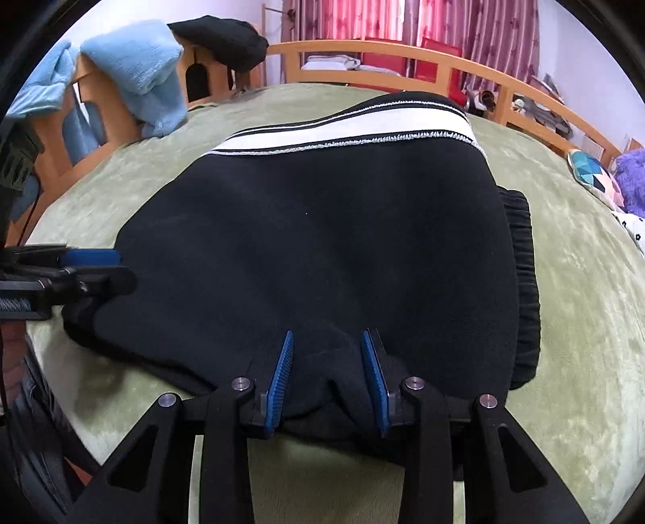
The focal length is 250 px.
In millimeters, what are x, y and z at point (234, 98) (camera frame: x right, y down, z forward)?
(-398, -750, 810)

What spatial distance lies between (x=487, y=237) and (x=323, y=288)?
0.092 meters

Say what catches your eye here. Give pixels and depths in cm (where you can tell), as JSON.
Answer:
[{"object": "ribbed waistband", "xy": [522, 281]}, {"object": "dark garment", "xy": [221, 36]}, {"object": "wooden bed rail", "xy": [403, 50]}, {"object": "pants", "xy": [315, 242], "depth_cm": 14.4}]

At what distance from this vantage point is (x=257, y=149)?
20.2cm

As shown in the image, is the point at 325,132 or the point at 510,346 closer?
the point at 510,346

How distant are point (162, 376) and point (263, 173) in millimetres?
160

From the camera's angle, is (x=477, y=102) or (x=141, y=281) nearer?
(x=141, y=281)

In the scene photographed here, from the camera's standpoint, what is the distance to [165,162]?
1.200 feet

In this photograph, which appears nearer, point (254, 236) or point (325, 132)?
point (254, 236)

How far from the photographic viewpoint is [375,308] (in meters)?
0.122

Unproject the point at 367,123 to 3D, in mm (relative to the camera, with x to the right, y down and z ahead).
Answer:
(29, -113, 160)

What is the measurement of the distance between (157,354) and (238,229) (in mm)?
93

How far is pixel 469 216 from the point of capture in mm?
114

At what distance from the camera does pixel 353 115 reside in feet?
0.563

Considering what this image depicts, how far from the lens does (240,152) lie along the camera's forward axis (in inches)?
8.12

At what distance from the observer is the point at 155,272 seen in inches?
5.31

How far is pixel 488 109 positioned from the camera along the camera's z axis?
1.197 metres

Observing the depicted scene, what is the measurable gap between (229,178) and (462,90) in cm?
207.7
